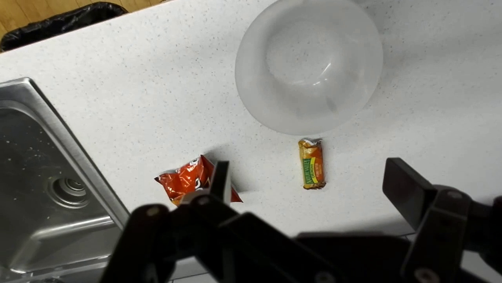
Query: Please provide the camera-relative position of the granola bar as an (x, y, z) triple in m, using the convention x right, y down, z forward.
Result: (0.113, 0.044, 0.545)
